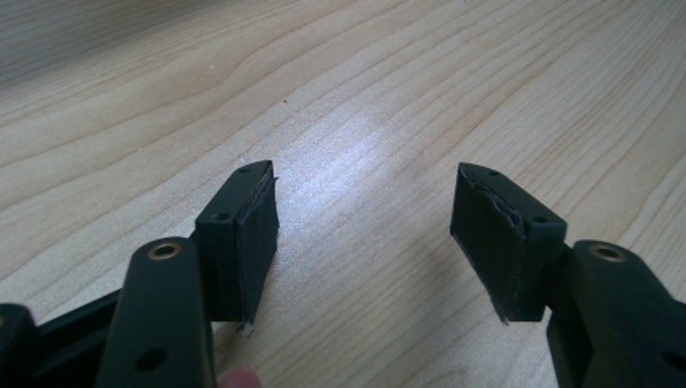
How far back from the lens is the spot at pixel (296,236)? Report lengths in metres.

~0.109 m

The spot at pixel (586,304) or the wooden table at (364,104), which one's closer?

The spot at pixel (586,304)

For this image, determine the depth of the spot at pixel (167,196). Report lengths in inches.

~4.2 in

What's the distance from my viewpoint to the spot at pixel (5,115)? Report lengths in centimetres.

~10.7 cm

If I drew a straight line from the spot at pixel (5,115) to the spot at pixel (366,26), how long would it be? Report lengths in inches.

~5.1 in

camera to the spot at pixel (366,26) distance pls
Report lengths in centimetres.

~14.8 cm

